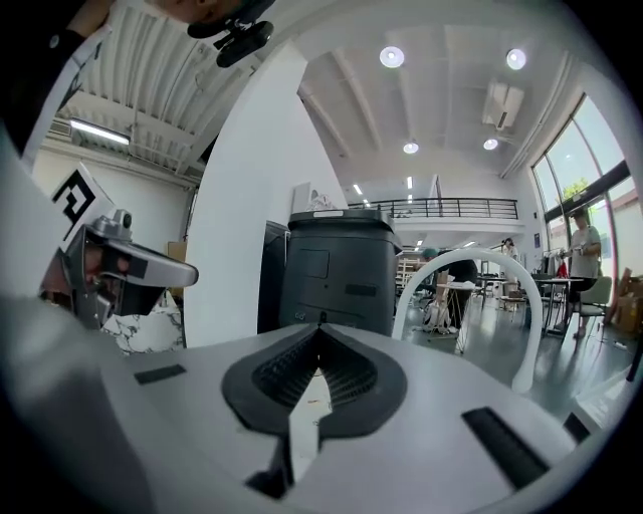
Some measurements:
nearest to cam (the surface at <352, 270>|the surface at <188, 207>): the surface at <352, 270>
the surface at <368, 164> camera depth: 5.30m
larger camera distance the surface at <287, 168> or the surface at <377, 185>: the surface at <377, 185>
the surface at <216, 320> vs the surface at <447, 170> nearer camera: the surface at <216, 320>
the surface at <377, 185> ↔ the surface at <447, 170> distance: 2.69m
